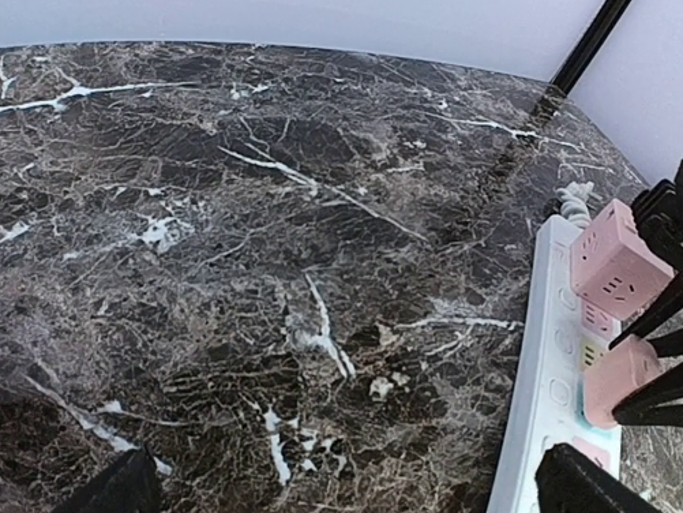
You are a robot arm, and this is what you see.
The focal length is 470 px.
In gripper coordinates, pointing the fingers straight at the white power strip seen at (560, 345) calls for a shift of 14.1 centimetres to the right and 9.7 centimetres down.
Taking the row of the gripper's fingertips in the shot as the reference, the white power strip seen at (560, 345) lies above it.
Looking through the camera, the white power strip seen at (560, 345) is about 28.3 centimetres away.
